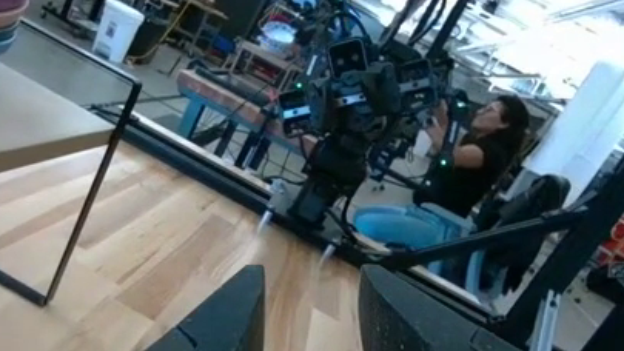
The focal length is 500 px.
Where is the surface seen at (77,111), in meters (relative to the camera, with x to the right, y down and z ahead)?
(-0.147, -0.040, 0.304)

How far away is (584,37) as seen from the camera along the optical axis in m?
3.99

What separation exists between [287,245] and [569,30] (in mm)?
4022

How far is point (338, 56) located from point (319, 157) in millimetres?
163

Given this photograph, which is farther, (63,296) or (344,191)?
(344,191)

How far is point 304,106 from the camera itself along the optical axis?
613 mm

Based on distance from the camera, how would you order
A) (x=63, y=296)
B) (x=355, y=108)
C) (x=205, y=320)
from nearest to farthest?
(x=205, y=320) < (x=63, y=296) < (x=355, y=108)

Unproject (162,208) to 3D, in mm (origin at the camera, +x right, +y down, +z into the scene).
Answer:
(-186, 41, 605)

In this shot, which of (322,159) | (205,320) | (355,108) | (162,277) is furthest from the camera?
(322,159)

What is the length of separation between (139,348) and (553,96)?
4.36 m

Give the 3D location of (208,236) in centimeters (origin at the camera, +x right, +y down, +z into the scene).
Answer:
(-12.7, 7.5, 60.2)

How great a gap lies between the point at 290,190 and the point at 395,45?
11.66 inches

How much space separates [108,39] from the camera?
3920mm

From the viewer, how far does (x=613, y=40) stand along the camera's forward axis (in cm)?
395.9

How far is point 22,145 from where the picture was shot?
22.6 centimetres

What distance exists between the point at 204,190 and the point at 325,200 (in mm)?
185

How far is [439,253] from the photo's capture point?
0.77 m

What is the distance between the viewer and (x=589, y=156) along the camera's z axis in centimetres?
357.1

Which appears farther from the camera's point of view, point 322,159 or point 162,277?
point 322,159

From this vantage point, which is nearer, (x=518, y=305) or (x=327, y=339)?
(x=327, y=339)

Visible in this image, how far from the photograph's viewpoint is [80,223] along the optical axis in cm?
33.1

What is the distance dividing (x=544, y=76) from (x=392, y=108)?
3993 millimetres

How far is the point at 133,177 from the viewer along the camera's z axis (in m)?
0.65
